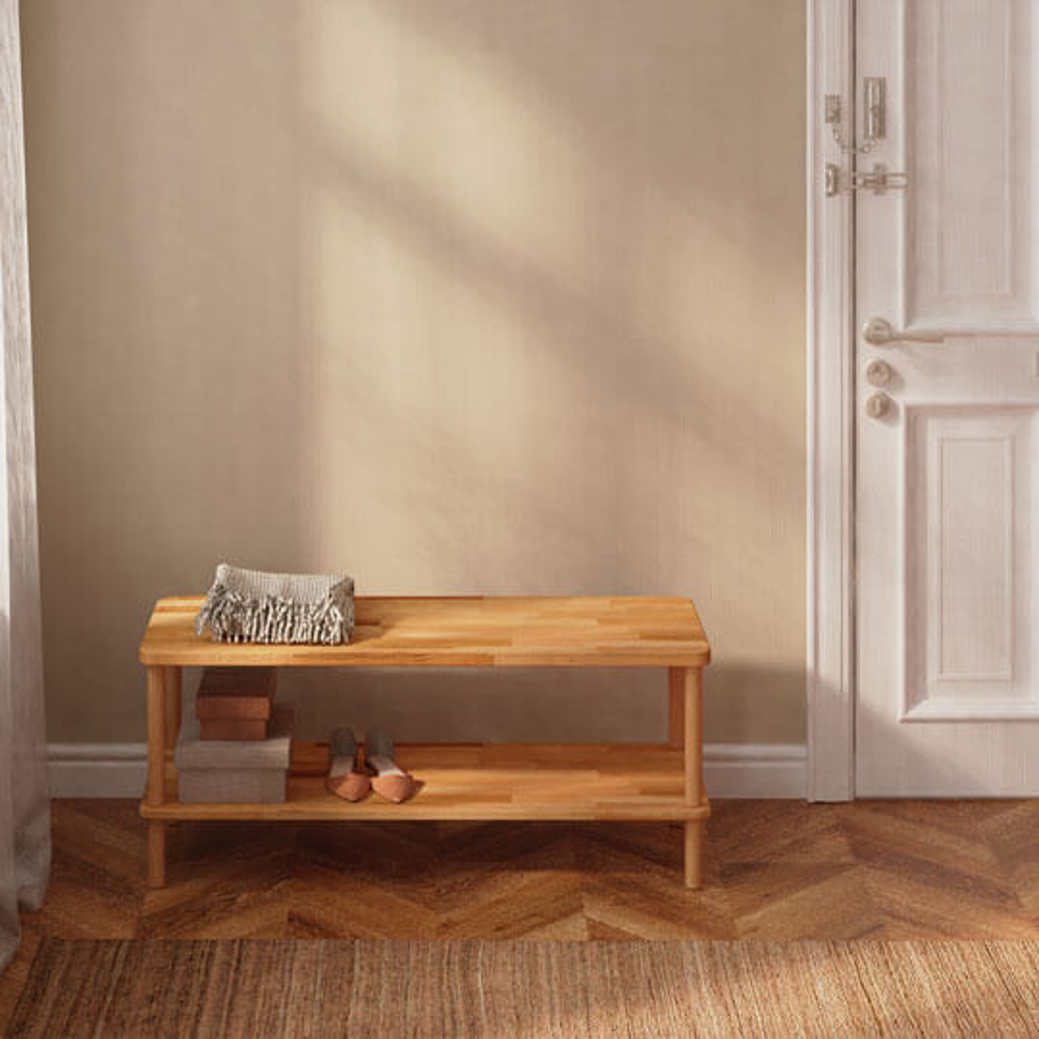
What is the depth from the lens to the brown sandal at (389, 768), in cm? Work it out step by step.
Edge pixels: (367, 736), (408, 801)
True span parallel to the image plane ≈ 14.9 cm
Span in pixels = √((408 - 367)² + (801 - 736)²) = 77 px
Focal length ≈ 1500 px
Depth = focal length · true span / span in pixels = 1500 · 14.9 / 77 = 290.3 cm
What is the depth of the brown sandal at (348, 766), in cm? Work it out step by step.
Edge pixels: (334, 731), (356, 802)
True span parallel to the image plane ≈ 14.5 cm
Span in pixels = √((356 - 334)² + (802 - 731)²) = 74 px
Depth = focal length · true span / span in pixels = 1500 · 14.5 / 74 = 293.9 cm
